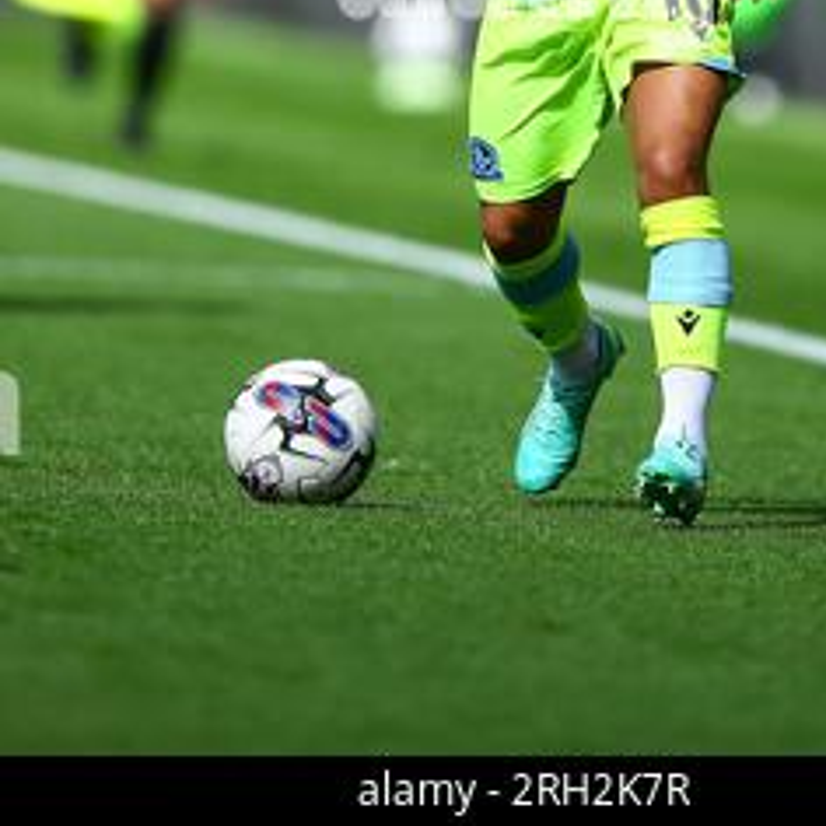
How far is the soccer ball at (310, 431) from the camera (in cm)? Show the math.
Edges: (222, 431), (377, 431)
Physical span ≈ 31.2 cm
Apparent span = 377 - 222 = 155 px
Focal length ≈ 8030 px
Depth = focal length × physical span / apparent span = 8030 × 31.2 / 155 = 1616.4 cm
